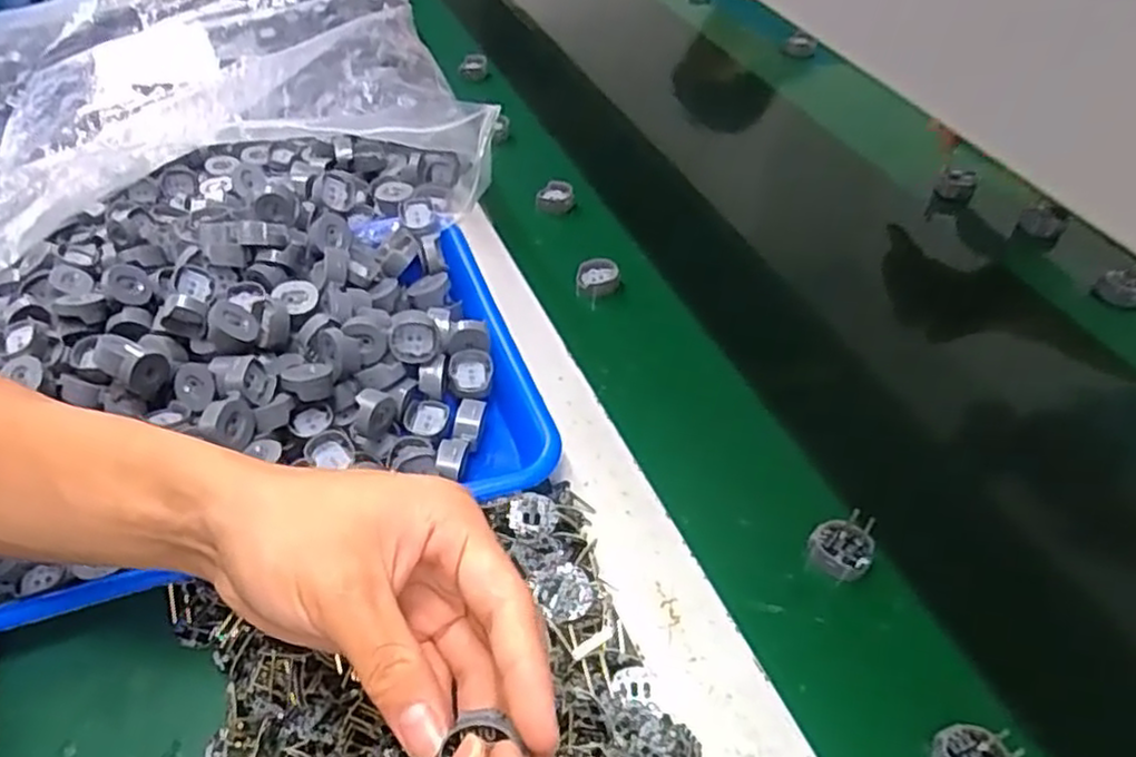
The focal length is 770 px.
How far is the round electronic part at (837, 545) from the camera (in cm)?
39.2
